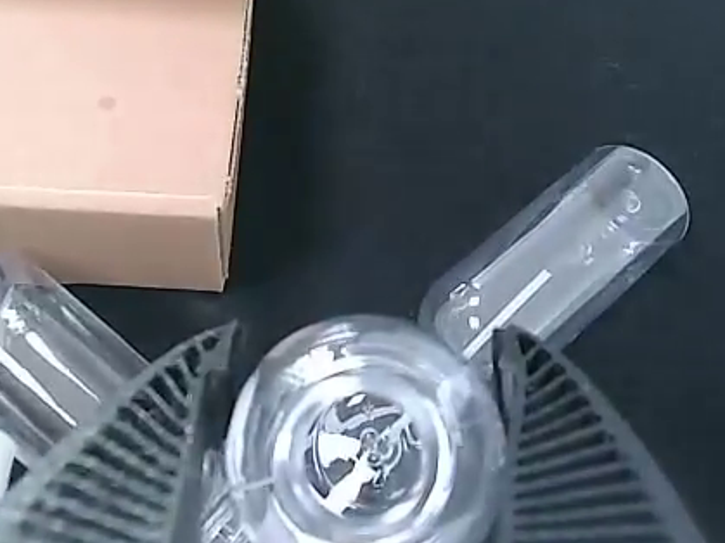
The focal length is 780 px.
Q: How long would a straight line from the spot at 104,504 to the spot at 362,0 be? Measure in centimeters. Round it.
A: 27
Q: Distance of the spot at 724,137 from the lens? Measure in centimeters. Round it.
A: 31
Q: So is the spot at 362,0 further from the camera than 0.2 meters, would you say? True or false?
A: True.
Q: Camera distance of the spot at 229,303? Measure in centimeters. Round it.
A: 26
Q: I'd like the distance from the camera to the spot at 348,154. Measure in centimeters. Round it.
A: 29
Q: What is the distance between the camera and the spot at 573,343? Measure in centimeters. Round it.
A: 27
